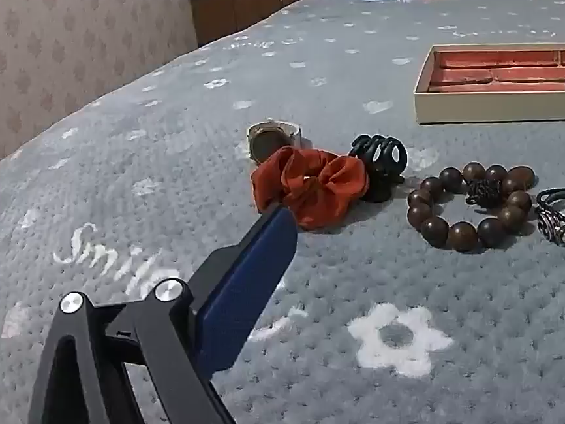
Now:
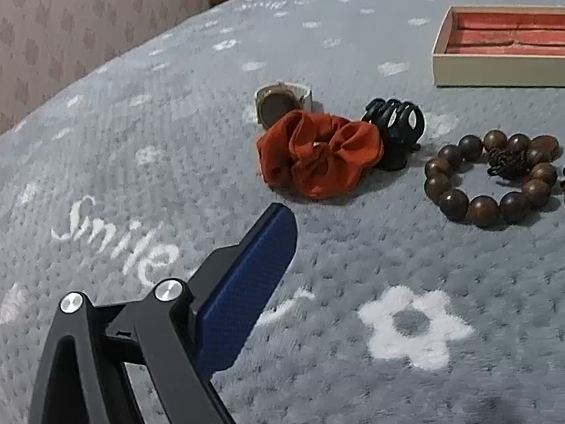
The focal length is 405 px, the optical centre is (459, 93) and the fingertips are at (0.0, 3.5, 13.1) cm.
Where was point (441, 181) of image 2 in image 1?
[423, 210]
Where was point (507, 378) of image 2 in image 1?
[485, 383]
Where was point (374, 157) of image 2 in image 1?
[361, 189]
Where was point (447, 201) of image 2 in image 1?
[429, 228]
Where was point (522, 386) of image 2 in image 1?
[499, 390]
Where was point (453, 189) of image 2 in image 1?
[434, 217]
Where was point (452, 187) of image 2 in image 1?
[433, 215]
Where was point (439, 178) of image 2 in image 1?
[421, 207]
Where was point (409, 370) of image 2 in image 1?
[395, 377]
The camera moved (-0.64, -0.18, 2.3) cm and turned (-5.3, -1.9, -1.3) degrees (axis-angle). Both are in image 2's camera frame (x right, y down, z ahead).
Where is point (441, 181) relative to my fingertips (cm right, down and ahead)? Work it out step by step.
Same point in image 1: (423, 210)
Lens distortion: too large to triangulate
Depth ≈ 26.3 cm
Right of the camera = (x - centre x) · depth / focal length = (441 - 459) · 26.3 / 405 = -1.2 cm
Down from the camera = (y - centre y) · depth / focal length = (181 - 93) · 26.3 / 405 = 5.7 cm
Offset = (right, down, depth) - fingertips = (-1.2, 5.7, 26.3) - (0.0, 3.5, 13.1) = (-1.2, 2.2, 13.2) cm
Between the fingers? no
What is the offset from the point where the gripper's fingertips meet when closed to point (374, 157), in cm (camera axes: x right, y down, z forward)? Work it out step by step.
Same point in image 1: (361, 189)
Lens distortion: small
Corrected for the turn = (361, 189) rotated by (5.3, 1.9, 1.3) degrees = (375, 148)
Parallax in y = 148 - 157 = -9 px, too small to triangulate
Depth ≈ 28.2 cm
Right of the camera ≈ -6.1 cm
Down from the camera ≈ 4.5 cm
Offset = (right, down, depth) - fingertips = (-6.1, 4.5, 28.2) - (0.0, 3.5, 13.1) = (-6.1, 1.0, 15.1) cm
Between the fingers? no
